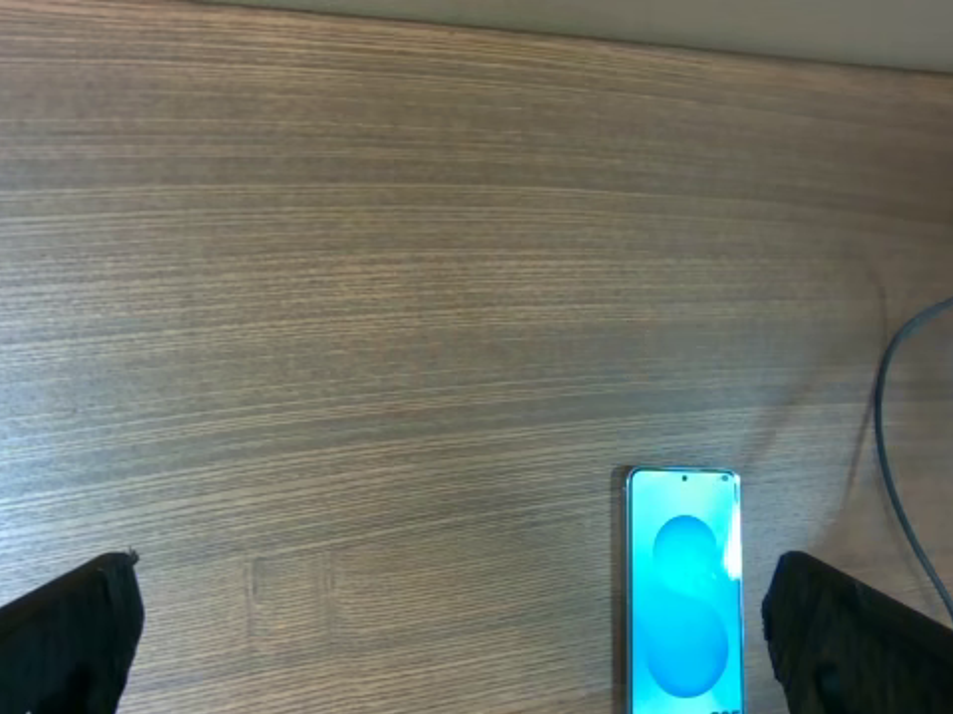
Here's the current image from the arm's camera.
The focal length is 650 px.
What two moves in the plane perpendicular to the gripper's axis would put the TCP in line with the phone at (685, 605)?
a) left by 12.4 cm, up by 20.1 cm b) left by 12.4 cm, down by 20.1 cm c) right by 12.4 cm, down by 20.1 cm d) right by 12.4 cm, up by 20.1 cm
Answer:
c
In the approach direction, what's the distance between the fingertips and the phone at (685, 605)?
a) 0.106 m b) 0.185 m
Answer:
b
